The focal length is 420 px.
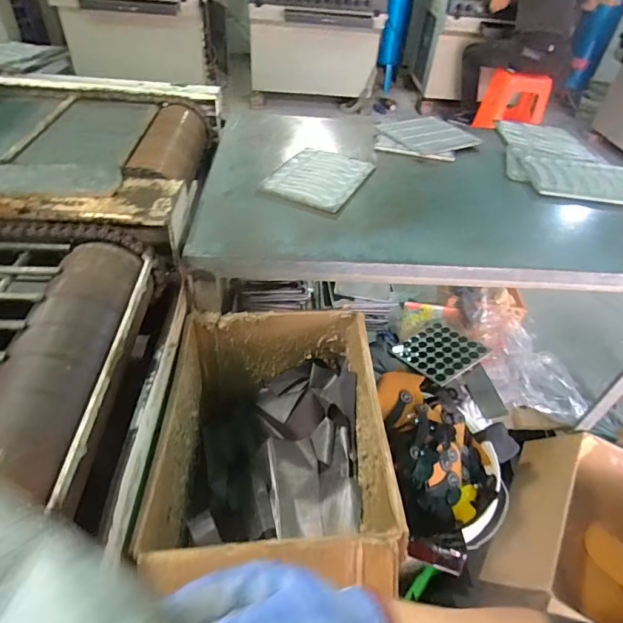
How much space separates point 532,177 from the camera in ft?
2.904

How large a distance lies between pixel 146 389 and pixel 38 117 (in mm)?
684

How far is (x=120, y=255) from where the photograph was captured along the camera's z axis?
1.880 feet

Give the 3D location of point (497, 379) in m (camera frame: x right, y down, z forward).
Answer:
(0.496, 0.180, 1.127)

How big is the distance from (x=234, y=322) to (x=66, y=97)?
68.5 centimetres

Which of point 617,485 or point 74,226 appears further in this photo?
point 617,485

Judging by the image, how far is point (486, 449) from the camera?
911 mm

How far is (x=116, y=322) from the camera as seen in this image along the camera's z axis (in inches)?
20.38

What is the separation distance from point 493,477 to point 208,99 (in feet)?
3.539

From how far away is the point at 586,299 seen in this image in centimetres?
177.1

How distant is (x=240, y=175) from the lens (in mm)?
800

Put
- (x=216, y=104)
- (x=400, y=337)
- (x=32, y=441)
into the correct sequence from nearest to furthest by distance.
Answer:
1. (x=32, y=441)
2. (x=216, y=104)
3. (x=400, y=337)

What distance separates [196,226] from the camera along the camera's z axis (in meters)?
0.692

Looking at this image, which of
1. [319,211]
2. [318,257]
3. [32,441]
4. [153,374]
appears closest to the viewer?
[32,441]

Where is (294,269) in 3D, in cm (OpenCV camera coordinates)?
(-2.7, -6.6, 65.9)

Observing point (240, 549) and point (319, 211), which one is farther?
point (319, 211)

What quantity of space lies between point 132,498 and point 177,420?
130 millimetres

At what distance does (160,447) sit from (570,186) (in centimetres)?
89.0

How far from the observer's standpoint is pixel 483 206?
0.835m

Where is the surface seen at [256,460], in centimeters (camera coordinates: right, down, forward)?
(-9.7, 26.2, 74.7)

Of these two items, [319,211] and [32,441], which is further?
[319,211]

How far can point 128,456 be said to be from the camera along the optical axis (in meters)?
0.477

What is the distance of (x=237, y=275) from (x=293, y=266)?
87mm
